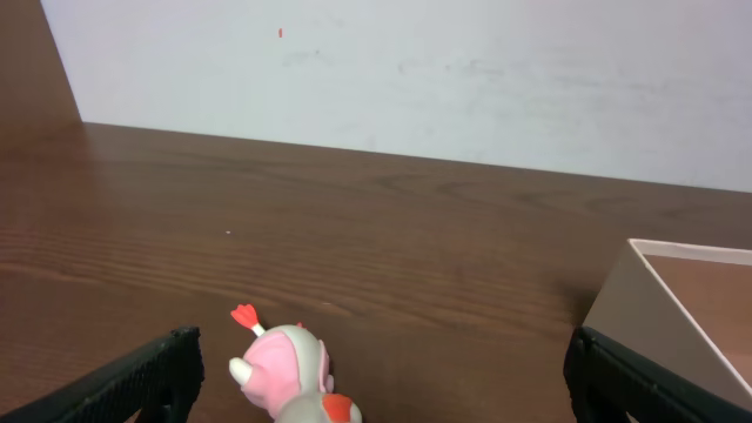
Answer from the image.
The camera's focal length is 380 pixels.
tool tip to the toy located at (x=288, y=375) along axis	0.085m.
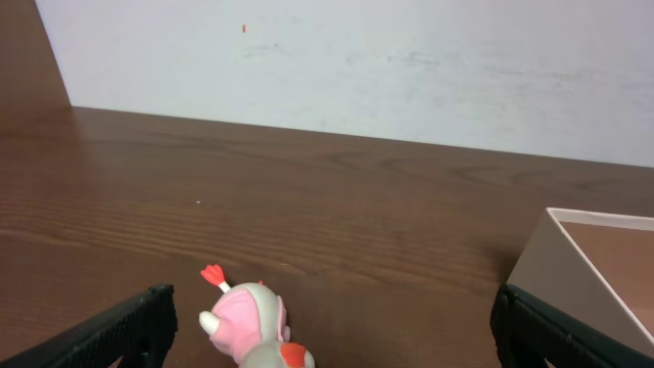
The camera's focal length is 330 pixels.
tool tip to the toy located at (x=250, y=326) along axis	0.085m.
